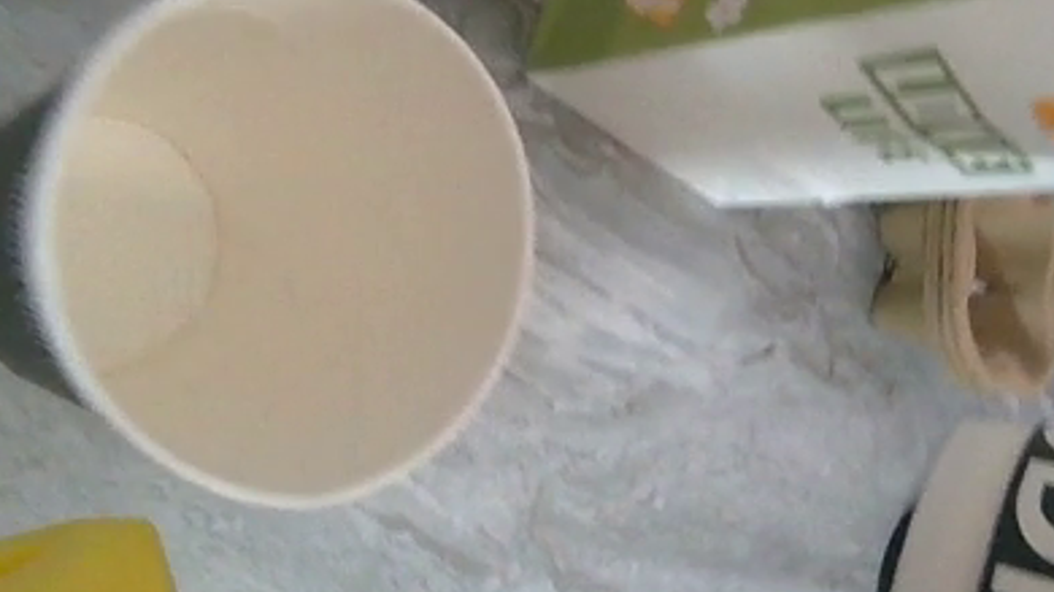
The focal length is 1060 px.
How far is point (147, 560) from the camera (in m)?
0.091
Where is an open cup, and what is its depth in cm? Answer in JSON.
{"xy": [277, 228], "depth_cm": 25.1}
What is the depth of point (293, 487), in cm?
16.6
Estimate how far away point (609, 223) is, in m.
0.376
